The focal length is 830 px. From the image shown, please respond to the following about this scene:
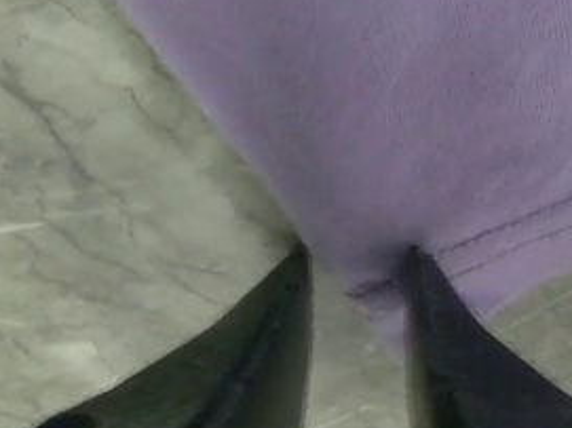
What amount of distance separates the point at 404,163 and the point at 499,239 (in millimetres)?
28

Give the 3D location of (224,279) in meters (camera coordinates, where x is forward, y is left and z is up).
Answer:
(0.153, 0.011, -0.012)

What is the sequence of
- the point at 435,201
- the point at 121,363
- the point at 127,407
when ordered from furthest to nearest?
1. the point at 121,363
2. the point at 435,201
3. the point at 127,407

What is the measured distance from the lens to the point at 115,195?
13.6 cm

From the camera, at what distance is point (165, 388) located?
0.089 metres

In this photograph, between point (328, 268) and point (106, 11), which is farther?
point (328, 268)

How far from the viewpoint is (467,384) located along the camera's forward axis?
0.283 ft

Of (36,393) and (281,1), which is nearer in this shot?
(281,1)

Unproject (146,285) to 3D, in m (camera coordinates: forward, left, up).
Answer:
(0.152, 0.024, -0.013)

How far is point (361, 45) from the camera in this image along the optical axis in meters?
0.115

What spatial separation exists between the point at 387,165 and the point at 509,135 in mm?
20

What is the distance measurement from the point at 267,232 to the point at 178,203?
0.016m

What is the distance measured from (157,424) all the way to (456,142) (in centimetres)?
7.1

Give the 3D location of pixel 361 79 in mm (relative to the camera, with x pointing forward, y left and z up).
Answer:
(119, -11, 20)

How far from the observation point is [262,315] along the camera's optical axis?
113mm

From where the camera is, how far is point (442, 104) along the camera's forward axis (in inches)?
4.85

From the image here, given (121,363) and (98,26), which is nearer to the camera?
(98,26)

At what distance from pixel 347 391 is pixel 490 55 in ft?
0.297

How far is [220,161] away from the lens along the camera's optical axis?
13.2 centimetres

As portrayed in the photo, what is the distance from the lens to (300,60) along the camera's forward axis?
0.116 metres

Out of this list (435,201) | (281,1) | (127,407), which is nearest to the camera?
(127,407)

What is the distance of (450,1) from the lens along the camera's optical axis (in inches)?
4.37
